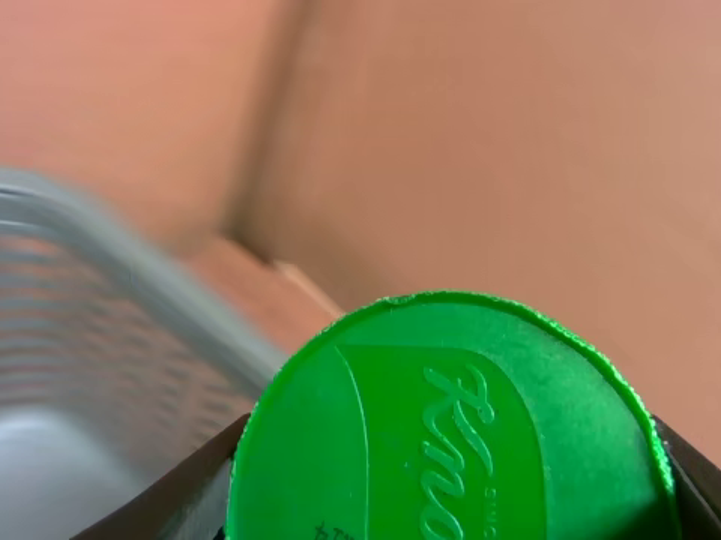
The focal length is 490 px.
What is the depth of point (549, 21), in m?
0.408
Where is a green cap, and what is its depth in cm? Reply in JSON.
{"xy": [449, 426], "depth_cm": 6.9}
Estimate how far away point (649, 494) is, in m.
0.063
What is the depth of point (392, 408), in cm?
7.0
